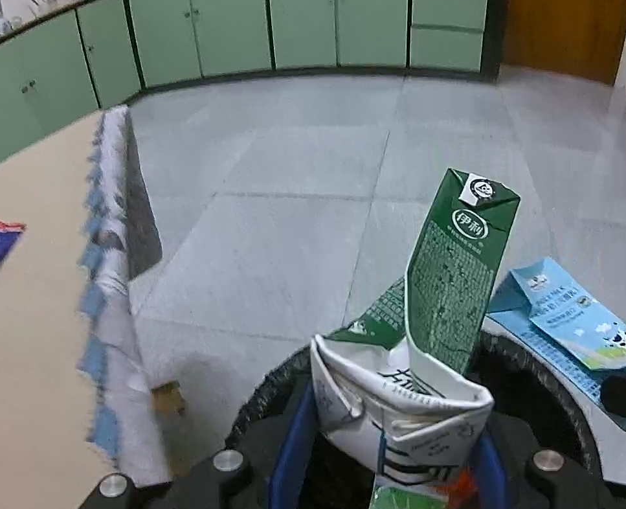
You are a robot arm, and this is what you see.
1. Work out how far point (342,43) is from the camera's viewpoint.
1.843 metres
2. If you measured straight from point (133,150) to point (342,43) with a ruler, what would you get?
1.686 metres
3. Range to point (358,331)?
0.121 metres
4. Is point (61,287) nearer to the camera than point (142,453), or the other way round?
point (142,453)
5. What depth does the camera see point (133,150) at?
0.489 metres
